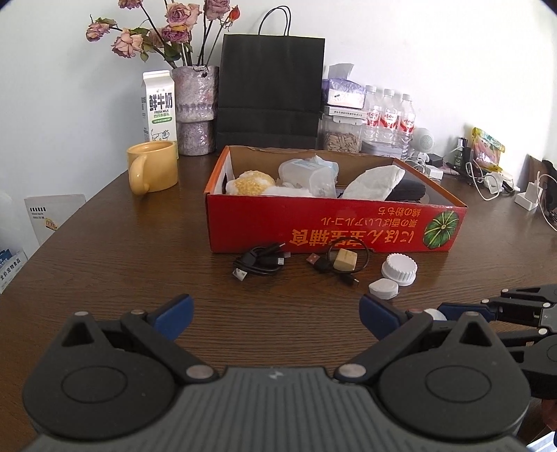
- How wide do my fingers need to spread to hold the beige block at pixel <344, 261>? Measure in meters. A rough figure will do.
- Close to 0.02 meters.
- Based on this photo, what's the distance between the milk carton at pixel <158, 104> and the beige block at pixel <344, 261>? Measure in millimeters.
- Approximately 539 millimeters.
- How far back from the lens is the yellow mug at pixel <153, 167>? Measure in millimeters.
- It's 400 millimeters away.
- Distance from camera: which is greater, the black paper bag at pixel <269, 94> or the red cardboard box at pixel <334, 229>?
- The black paper bag, I'd say.
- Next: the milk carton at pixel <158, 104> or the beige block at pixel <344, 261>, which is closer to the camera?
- That would be the beige block.
